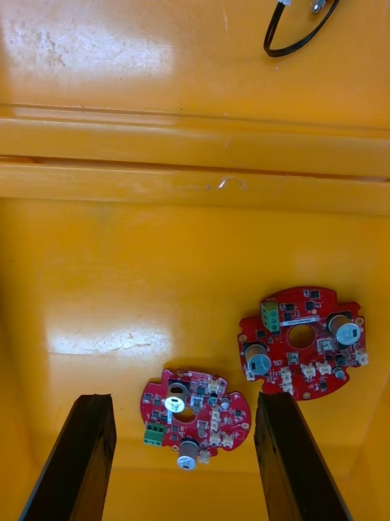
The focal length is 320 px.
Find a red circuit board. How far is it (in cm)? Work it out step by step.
Position in the image: (236, 422)
Endpoints: (141, 402), (250, 423)
Size in the image = √((250 - 141)² + (423 - 402)²) = 111 px
Physical size ≈ 8.9 cm
Depth = focal length · physical size / size in the image = 320 · 8.9 / 111 = 25.7 cm
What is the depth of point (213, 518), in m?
0.278
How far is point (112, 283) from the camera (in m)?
0.222
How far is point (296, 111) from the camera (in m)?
0.180
